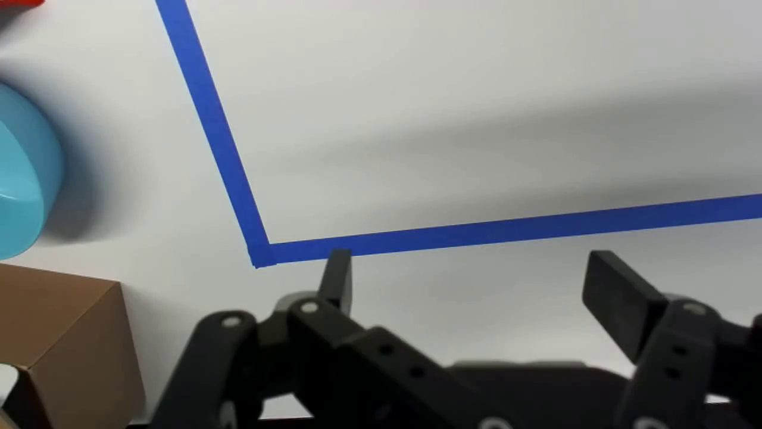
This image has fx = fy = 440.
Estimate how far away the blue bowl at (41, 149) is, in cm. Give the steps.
Actual span ≈ 11.7 cm
Edge pixels: (32, 103), (32, 245)
Apparent span = 245 - 103 = 142 px
Distance = focal length * actual span / apparent span = 440 * 11.7 / 142 = 36.3 cm
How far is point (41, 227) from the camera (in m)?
0.353
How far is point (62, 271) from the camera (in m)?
0.442
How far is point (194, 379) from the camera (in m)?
0.089
